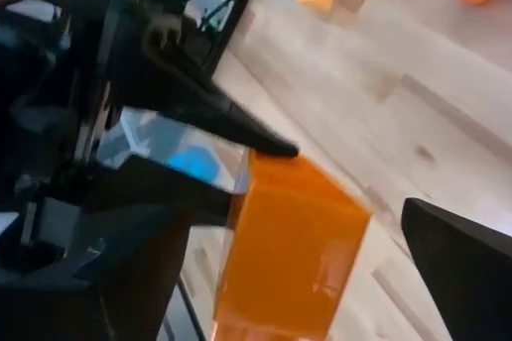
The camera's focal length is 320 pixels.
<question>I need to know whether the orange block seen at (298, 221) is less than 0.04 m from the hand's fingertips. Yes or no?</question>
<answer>yes</answer>
